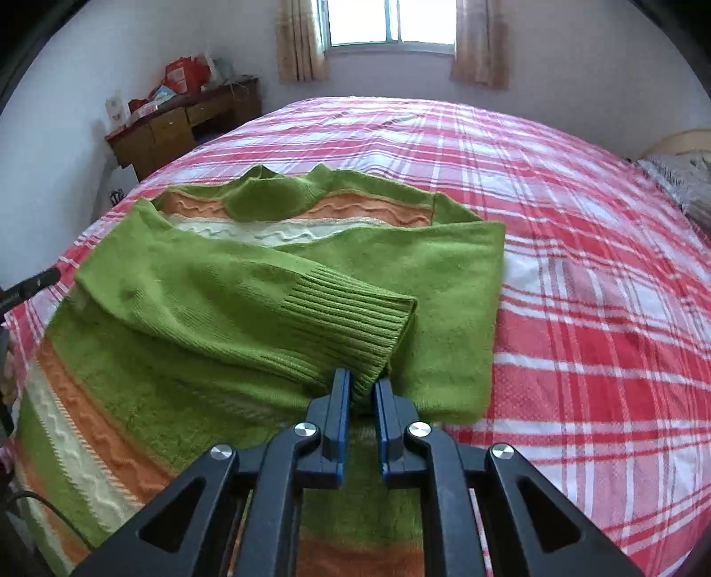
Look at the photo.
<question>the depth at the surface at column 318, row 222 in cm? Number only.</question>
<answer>21.9</answer>
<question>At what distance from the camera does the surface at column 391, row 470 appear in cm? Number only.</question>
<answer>6.6</answer>
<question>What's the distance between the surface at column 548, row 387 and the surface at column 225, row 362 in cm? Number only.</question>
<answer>17.7</answer>
